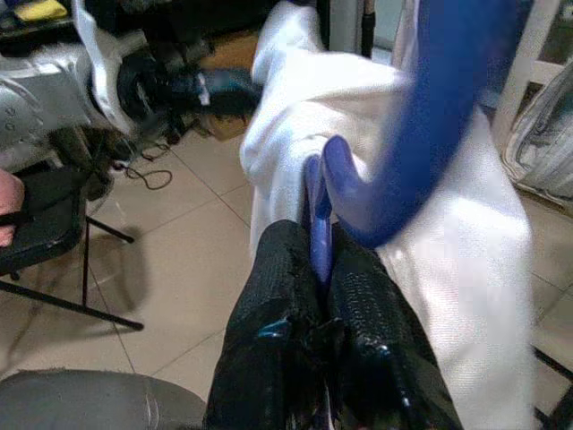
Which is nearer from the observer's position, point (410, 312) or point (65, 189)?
point (410, 312)

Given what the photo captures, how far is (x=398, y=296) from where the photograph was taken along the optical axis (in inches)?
2.55

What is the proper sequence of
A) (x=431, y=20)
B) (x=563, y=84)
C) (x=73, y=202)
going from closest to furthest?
(x=431, y=20) < (x=563, y=84) < (x=73, y=202)

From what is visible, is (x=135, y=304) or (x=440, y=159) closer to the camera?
(x=440, y=159)

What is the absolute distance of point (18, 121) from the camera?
27.2 centimetres

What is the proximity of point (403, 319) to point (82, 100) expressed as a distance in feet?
0.950

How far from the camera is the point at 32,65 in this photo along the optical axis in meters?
0.260

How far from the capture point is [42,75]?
25.8cm

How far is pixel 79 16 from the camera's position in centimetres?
21.8

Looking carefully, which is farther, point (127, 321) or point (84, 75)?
point (127, 321)

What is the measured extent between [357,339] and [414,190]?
2.8 cm

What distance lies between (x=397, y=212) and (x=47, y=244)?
0.949 metres

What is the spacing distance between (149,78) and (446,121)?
236mm

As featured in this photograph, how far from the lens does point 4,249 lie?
81.3 centimetres

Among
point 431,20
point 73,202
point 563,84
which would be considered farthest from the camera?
point 73,202

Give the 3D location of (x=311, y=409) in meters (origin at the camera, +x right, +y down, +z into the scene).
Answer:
(0.004, 0.033, 0.059)

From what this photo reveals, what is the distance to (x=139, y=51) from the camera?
0.820 ft

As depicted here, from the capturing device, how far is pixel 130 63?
0.799ft

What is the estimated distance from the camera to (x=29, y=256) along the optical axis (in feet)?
2.690

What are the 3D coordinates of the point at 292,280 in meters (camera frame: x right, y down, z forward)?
(0.001, 0.013, 0.065)

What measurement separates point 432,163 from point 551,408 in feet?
3.416

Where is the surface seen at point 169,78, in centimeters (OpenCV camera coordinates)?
(-8.1, -9.3, 25.2)

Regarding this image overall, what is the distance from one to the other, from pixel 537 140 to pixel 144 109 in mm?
637
